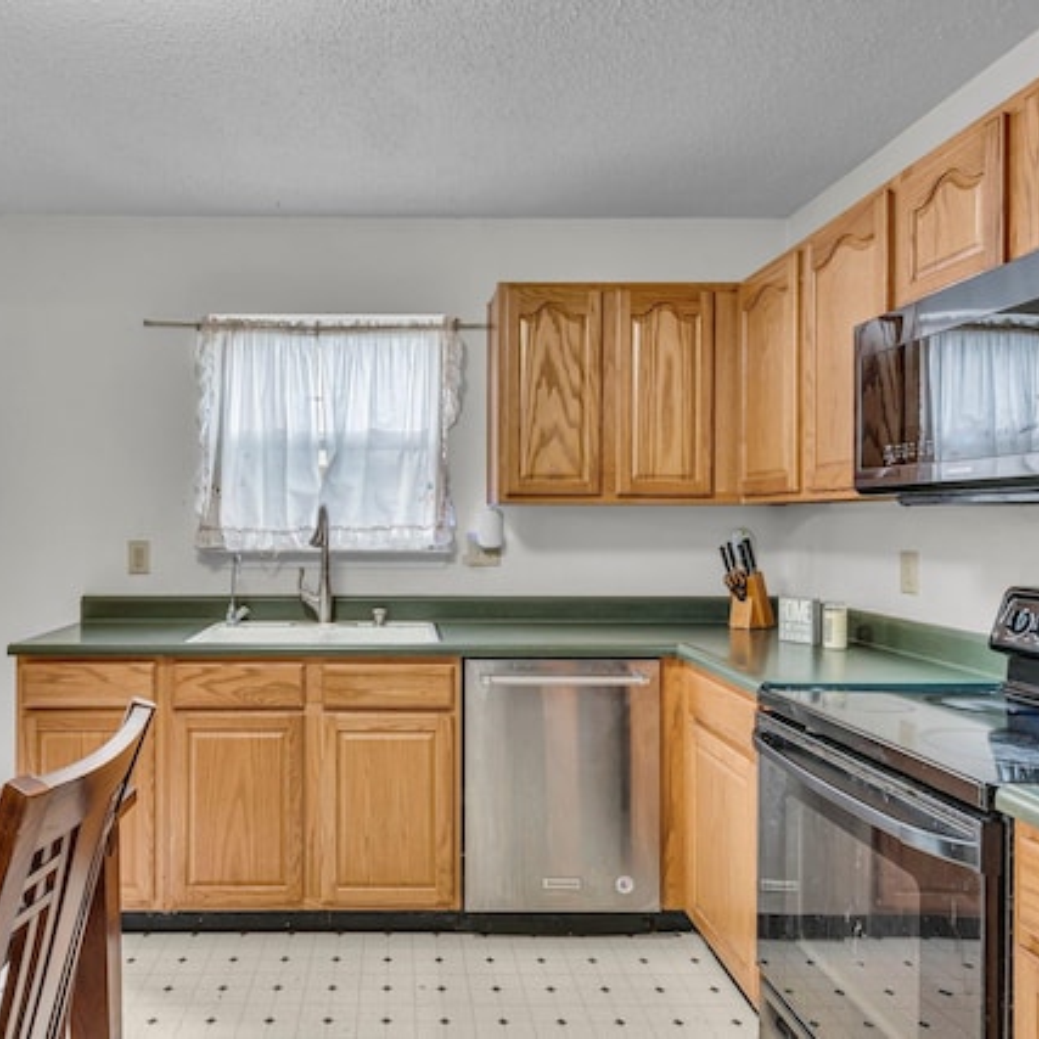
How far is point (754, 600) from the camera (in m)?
3.076
